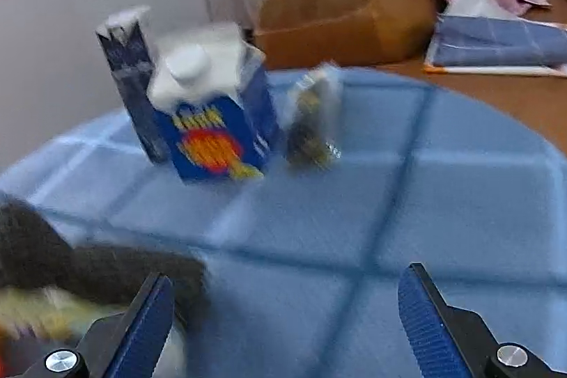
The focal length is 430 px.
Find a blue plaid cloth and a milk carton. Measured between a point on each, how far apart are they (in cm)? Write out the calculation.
Blue plaid cloth: pixel (462, 41), depth ~ 95.0 cm
Milk carton: pixel (215, 113), depth ~ 30.9 cm
Difference across the image ~ 55.7 cm
Depth difference = 95.0 - 30.9 = 64.1 cm
Straight-line distance = sqrt(difference across the image**2 + depth difference**2) = sqrt(55.7**2 + 64.1**2) = 84.9 cm
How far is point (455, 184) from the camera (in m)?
0.263
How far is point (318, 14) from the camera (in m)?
1.058
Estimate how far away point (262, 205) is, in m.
0.298
